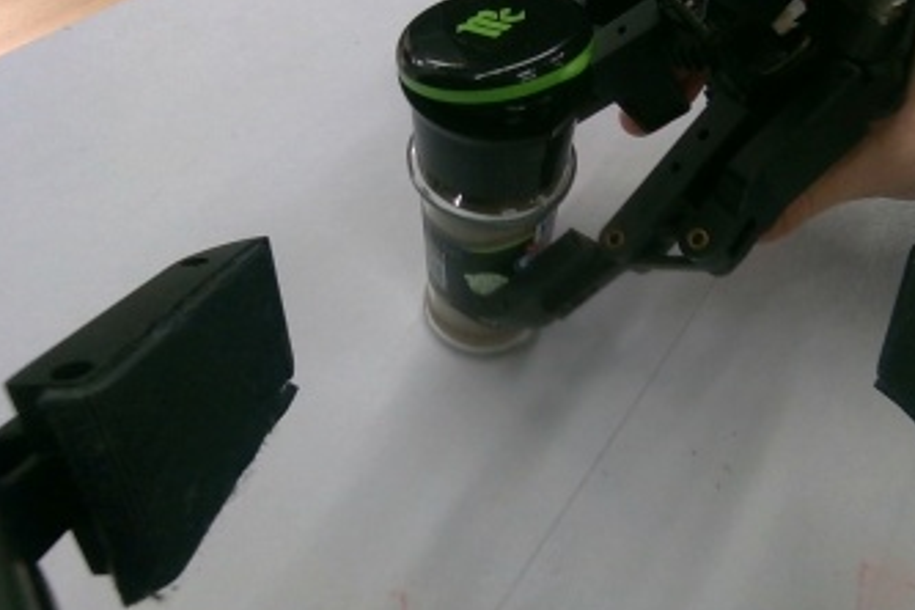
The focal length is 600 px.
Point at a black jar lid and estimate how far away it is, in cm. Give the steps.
Position in the image: (495, 48)
Endpoints: (399, 46), (589, 46)
Apparent span = 589 - 399 = 190 px
Actual span ≈ 3.9 cm
Depth = focal length × actual span / apparent span = 600 × 3.9 / 190 = 12.3 cm
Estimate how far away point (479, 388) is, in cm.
19.9
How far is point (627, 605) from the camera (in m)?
0.170
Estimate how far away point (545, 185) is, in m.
0.140
